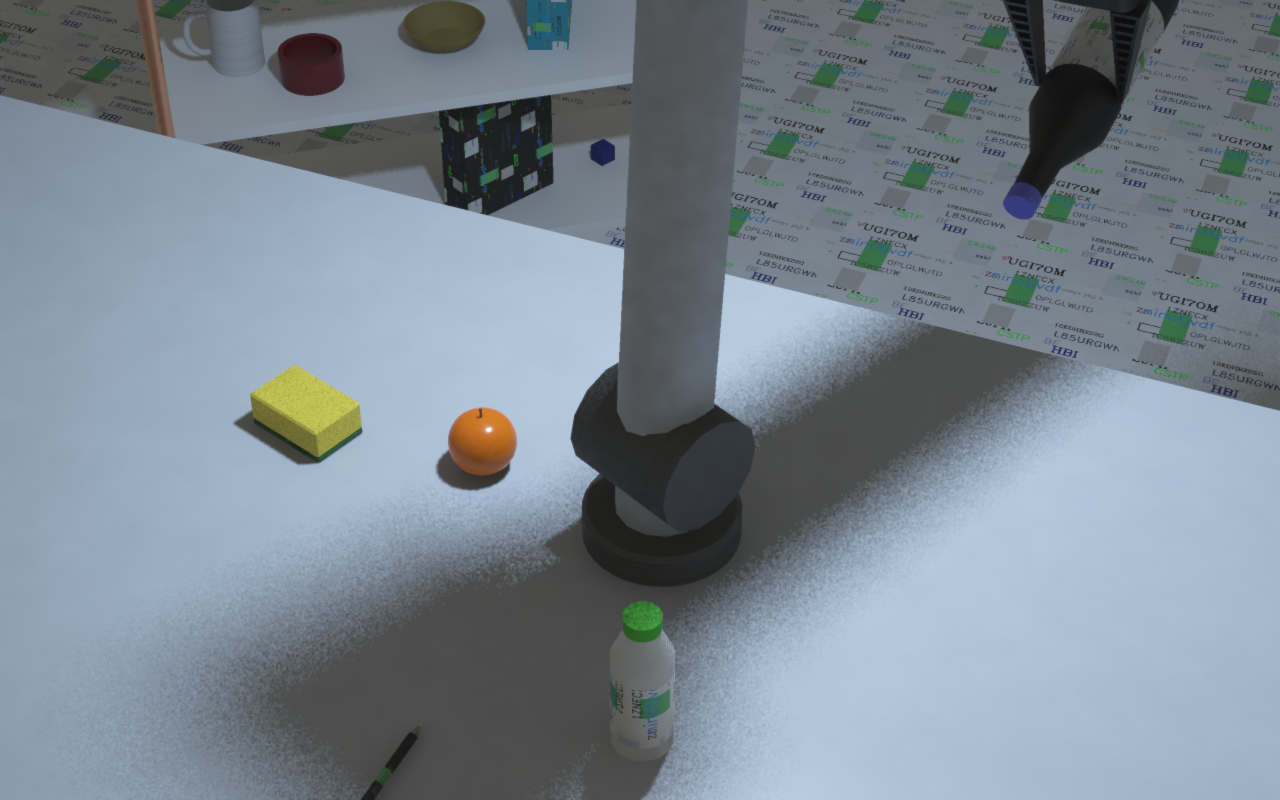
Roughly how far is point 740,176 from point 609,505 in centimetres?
160.7

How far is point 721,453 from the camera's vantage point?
1763mm

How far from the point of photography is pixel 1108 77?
6.455 feet

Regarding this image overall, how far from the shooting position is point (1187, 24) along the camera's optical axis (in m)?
3.732

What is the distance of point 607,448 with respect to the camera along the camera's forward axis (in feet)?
5.815

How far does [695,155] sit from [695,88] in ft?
0.186

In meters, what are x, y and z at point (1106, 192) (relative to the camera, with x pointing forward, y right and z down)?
(3.346, 0.724, -0.322)

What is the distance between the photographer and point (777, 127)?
3.484 m

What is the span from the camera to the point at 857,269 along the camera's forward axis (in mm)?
3193

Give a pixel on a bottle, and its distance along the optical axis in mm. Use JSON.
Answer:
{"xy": [1078, 102], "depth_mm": 1948}

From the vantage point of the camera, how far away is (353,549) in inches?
72.91

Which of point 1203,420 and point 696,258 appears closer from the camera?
point 696,258

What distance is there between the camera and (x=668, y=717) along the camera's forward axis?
165.6cm

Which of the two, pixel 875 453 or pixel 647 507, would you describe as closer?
pixel 647 507

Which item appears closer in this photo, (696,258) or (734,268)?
(696,258)

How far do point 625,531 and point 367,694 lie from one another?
0.258 m

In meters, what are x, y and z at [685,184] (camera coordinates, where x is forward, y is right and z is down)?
(1.596, 0.034, -0.160)

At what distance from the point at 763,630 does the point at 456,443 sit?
32.5cm
